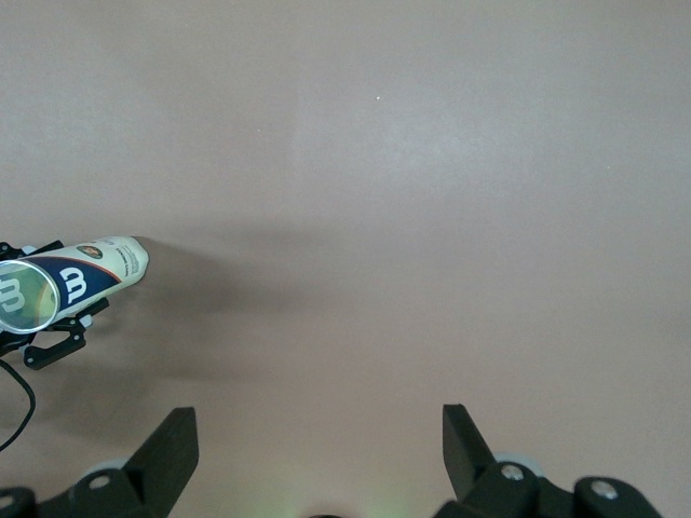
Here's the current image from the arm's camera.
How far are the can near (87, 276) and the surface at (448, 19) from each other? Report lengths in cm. Roughly 54.7 centimeters in a straight line.
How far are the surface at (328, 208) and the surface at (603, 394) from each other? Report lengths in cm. Roughly 51.1 centimeters in a straight line.
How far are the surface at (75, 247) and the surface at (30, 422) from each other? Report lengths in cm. Roughly 37.6 centimeters in a straight line.
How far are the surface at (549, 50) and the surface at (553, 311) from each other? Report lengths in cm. Roughly 36.6 centimeters in a straight line.
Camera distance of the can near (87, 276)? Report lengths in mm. 461 millimeters.
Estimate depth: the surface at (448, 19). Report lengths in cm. Its depth is about 54.8 centimeters.
